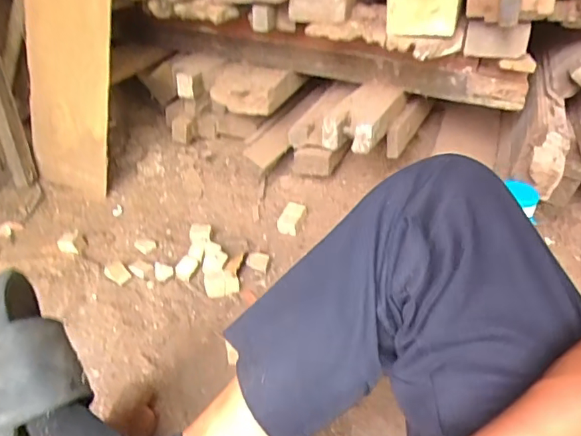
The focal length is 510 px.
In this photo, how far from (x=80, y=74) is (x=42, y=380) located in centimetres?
74.1

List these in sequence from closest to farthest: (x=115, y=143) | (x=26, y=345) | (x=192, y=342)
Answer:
(x=26, y=345) → (x=192, y=342) → (x=115, y=143)

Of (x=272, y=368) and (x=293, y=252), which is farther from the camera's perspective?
(x=293, y=252)

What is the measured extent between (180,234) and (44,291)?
27.7cm

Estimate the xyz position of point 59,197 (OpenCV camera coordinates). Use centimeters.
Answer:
(-49.9, -4.4, 109.0)

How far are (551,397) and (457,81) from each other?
0.821 m

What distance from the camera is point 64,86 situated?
3.333 feet

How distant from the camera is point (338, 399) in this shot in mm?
416

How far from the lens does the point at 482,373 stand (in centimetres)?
36.2

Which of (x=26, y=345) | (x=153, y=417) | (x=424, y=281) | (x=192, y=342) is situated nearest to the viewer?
(x=424, y=281)

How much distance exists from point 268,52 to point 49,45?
444 mm

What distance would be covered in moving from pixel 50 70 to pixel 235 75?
1.216ft

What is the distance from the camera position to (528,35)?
862 mm

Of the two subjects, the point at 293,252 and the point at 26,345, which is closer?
the point at 26,345

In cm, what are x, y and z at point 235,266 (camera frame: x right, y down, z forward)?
(-10.0, 8.8, 92.2)

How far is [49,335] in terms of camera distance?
450mm

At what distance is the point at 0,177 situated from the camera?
106.4 centimetres

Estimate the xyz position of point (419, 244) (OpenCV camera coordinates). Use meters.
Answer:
(0.099, 0.020, 0.390)

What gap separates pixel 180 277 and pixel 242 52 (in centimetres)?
53.7

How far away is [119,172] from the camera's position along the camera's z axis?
116.2 centimetres

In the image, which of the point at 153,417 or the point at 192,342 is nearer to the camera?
the point at 153,417

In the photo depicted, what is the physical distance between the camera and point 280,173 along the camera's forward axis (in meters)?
1.161

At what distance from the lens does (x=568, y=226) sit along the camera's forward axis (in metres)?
1.124
